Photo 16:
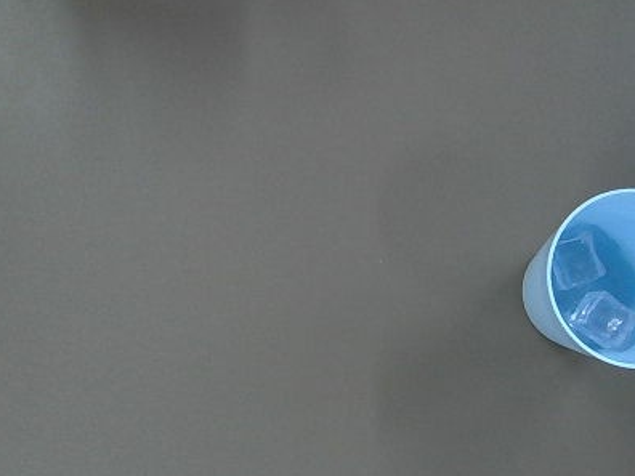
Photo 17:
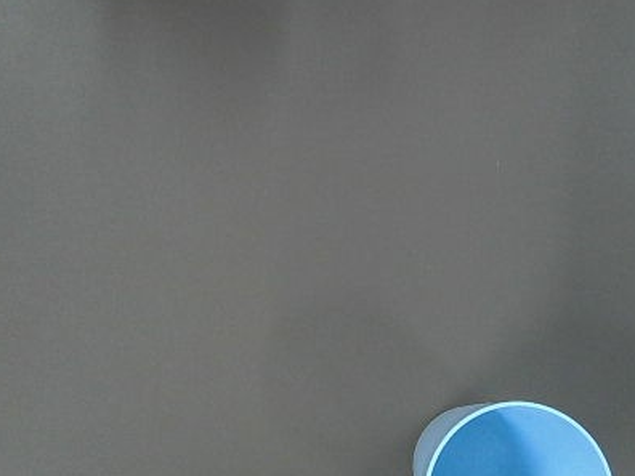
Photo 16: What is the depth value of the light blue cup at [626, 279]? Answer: 0.370m
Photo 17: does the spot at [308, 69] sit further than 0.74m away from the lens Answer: Nope
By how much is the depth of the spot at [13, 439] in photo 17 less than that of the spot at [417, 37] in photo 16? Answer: 0.057m
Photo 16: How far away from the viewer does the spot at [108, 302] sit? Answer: 0.397m
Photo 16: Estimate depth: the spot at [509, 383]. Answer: 0.386m
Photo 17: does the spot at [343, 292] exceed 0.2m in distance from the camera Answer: Yep
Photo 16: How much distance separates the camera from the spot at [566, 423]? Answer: 0.382m
